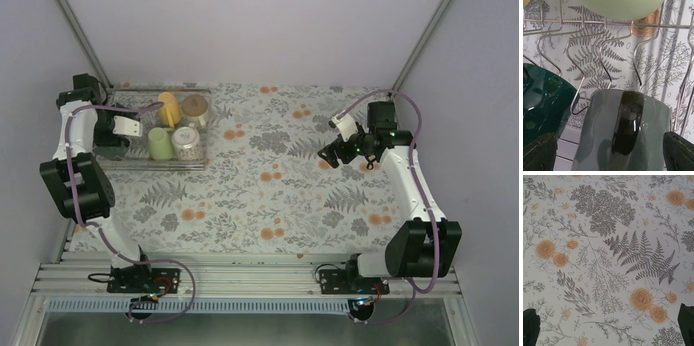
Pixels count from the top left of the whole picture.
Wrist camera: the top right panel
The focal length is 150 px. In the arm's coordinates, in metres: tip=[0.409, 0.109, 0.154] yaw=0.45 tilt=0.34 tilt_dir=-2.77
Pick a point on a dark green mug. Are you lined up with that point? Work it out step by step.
Dark green mug: at (529, 103)
Spot straight below the gripper: (642, 71)
Gap right in the image ≈ -0.095 m
Gap up in the image ≈ -0.008 m
Image right, in the arm's axes = (cos(yaw), sin(yaw)) = (cos(0.45), sin(0.45)) = (0.900, 0.435)
Image up, in the arm's axes = (-sin(yaw), cos(yaw)) = (-0.435, 0.900)
Move = gap right × image right + gap up × image up = -0.095 × (0.900, 0.435) + (-0.008) × (-0.435, 0.900) = (-0.082, -0.049) m
New position = tip + move = (0.409, 0.109) + (-0.082, -0.049) = (0.327, 0.060) m
Distance to move = √((-0.082)² + (-0.049)²) = 0.096 m
Lined up (within 0.02 m)? 0.096 ≥ 0.02, so no
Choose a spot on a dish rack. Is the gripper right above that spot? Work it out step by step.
Dish rack: at (604, 22)
Spot straight below the gripper: (642, 71)
Gap right in the image ≈ -0.055 m
Gap up in the image ≈ 0.064 m
Image right, in the arm's axes = (cos(yaw), sin(yaw)) = (cos(0.45), sin(0.45)) = (0.900, 0.435)
Image up, in the arm's axes = (-sin(yaw), cos(yaw)) = (-0.435, 0.900)
Move = gap right × image right + gap up × image up = -0.055 × (0.900, 0.435) + 0.064 × (-0.435, 0.900) = (-0.077, 0.034) m
New position = tip + move = (0.409, 0.109) + (-0.077, 0.034) = (0.332, 0.143) m
Distance to move = √((-0.077)² + 0.034²) = 0.084 m
Lined up (within 0.02 m)? 0.084 ≥ 0.02, so no
